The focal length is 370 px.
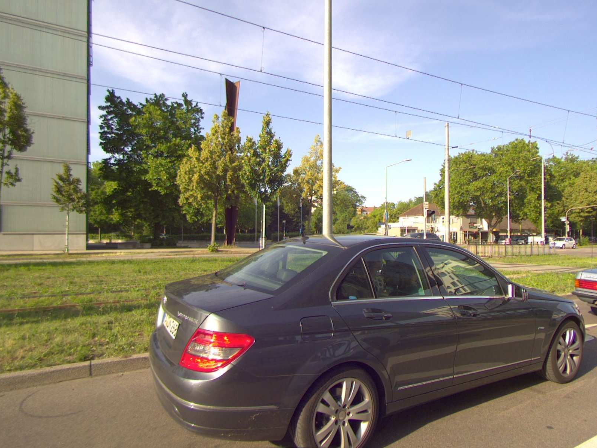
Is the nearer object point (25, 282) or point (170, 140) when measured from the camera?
point (25, 282)

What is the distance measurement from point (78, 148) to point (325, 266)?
118 ft

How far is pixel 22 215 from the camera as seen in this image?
30.1 meters

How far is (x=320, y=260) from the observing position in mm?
2482

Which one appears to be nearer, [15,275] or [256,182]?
[15,275]

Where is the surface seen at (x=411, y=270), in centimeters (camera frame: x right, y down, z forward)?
(95, 38, 306)

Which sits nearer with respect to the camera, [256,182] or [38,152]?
[256,182]

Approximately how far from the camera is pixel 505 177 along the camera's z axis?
2119 inches

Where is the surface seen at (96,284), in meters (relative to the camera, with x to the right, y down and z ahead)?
(-5.07, 1.46, 9.25)

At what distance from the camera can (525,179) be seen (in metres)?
56.5

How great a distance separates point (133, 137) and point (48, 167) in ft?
25.0

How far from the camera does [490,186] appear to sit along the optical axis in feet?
183

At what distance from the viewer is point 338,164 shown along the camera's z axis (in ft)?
119

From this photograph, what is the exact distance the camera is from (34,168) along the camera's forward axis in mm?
30582

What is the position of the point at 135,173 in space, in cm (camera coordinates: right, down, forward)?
(-1557, -461, 3522)

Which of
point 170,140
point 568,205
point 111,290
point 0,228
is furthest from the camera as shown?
point 568,205

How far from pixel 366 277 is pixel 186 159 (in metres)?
29.5

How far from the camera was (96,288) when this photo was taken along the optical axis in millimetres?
8630

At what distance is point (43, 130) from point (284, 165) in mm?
25038

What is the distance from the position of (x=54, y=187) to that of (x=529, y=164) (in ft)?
196

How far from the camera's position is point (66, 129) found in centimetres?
3177

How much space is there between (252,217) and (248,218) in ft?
3.64

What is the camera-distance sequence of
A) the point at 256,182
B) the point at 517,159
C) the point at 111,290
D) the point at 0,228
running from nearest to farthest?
1. the point at 111,290
2. the point at 256,182
3. the point at 0,228
4. the point at 517,159
